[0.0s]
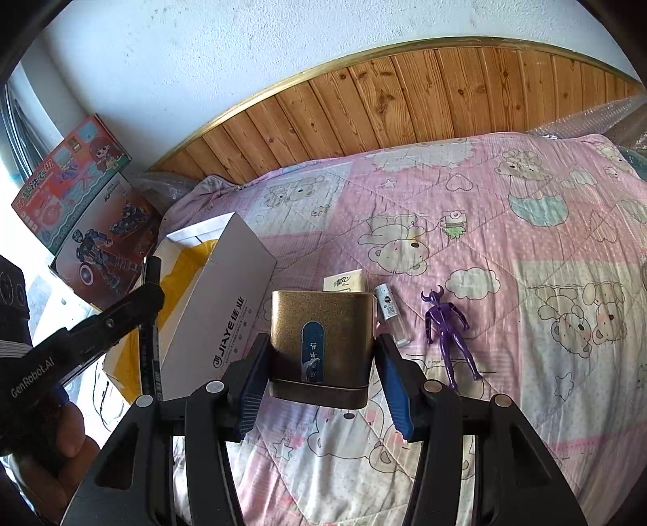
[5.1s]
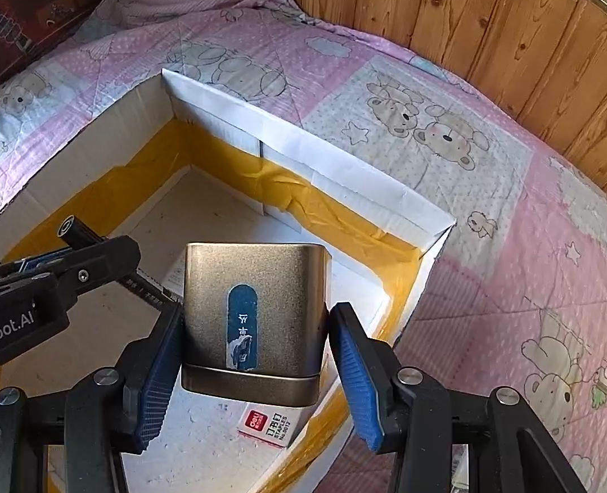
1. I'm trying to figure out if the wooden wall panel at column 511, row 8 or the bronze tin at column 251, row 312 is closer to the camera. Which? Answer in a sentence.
Of the wooden wall panel at column 511, row 8 and the bronze tin at column 251, row 312, the shallower in depth is the bronze tin.
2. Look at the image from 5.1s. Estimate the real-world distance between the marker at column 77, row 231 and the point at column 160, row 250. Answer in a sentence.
Between the marker at column 77, row 231 and the point at column 160, row 250, the distance is 143mm.
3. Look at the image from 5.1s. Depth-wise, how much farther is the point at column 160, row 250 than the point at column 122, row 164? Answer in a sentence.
With the point at column 122, row 164 set to zero depth, the point at column 160, row 250 sits at 50mm.
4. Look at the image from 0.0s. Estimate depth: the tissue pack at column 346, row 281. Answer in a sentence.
The z-distance from the camera to the tissue pack at column 346, row 281 is 306mm.
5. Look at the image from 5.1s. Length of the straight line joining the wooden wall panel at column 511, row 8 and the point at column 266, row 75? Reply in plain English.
Straight-line distance, the wooden wall panel at column 511, row 8 to the point at column 266, row 75: 324mm.
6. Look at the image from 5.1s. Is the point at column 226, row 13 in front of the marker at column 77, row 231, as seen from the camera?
no
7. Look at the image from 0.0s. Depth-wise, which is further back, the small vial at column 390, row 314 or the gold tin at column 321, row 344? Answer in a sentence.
Between the gold tin at column 321, row 344 and the small vial at column 390, row 314, the one that lies farther from the camera is the small vial.
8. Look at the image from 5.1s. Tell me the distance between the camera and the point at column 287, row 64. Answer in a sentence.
Seen from the camera, the point at column 287, row 64 lies at a depth of 396mm.
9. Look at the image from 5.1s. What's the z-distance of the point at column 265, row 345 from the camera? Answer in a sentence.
Along the camera's viewing axis, the point at column 265, row 345 is 101mm out.
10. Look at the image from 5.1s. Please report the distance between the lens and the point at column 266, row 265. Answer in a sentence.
Along the camera's viewing axis, the point at column 266, row 265 is 103mm out.
